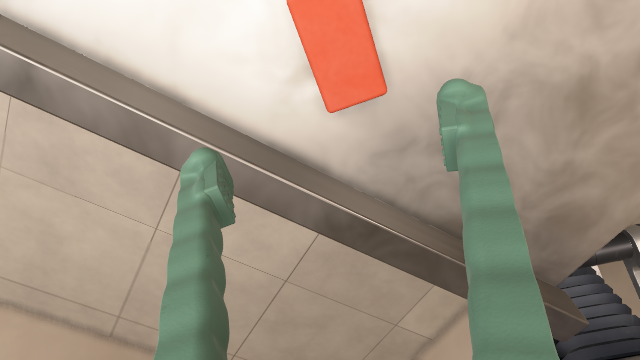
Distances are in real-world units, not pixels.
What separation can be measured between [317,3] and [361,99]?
76mm

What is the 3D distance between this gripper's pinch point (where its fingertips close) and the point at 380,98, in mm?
153

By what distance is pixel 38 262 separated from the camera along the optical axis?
4.938 ft

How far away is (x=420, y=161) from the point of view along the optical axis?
33.9 centimetres

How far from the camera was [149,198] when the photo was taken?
135.9 centimetres

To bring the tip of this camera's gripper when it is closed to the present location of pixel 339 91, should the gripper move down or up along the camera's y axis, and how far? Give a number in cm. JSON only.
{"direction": "up", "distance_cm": 4.9}

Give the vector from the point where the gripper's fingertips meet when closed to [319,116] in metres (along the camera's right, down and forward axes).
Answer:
(-0.004, -0.035, 0.145)

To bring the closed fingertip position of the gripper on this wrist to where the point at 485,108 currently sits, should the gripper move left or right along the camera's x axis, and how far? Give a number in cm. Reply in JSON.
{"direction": "right", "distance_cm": 5.6}

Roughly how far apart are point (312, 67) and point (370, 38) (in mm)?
47

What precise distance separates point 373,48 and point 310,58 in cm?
4.6

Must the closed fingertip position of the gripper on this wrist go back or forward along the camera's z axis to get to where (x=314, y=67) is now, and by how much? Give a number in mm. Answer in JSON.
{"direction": "forward", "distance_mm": 108}

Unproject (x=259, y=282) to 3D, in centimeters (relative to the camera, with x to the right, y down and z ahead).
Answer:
(-25.0, 42.4, 156.1)

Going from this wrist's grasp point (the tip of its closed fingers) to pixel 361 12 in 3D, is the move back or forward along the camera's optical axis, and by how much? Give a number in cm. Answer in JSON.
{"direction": "forward", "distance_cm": 9.0}

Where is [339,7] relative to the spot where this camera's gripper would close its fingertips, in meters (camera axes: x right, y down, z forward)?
(0.009, -0.100, 0.088)

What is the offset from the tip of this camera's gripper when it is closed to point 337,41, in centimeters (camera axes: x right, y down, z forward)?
(0.9, -8.1, 9.9)

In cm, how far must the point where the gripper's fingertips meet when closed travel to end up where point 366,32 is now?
13.2

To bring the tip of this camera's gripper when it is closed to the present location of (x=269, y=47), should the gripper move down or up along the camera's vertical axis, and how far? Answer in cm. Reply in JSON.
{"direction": "up", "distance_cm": 8.3}

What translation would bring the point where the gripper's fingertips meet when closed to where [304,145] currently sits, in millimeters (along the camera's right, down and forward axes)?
(-18, -11, 158)

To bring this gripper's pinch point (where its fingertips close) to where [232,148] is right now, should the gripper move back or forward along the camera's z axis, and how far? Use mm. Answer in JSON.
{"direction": "forward", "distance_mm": 120}

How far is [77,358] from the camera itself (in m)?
1.589
